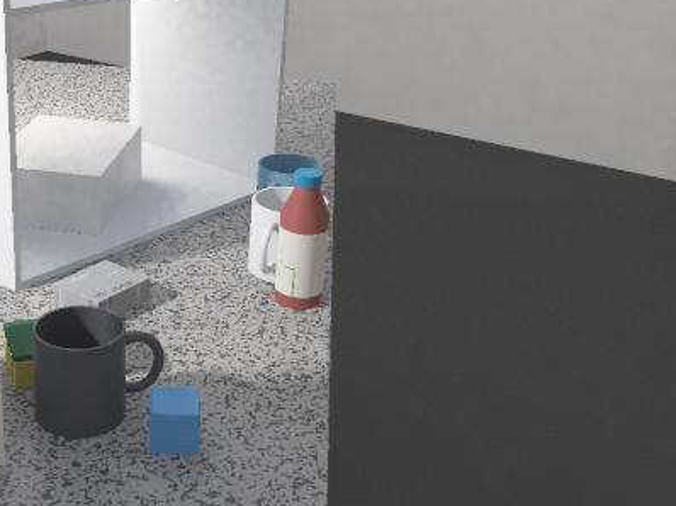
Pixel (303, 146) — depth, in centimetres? Around 168 cm
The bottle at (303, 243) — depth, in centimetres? Around 112 cm
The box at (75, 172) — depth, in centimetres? Around 124 cm
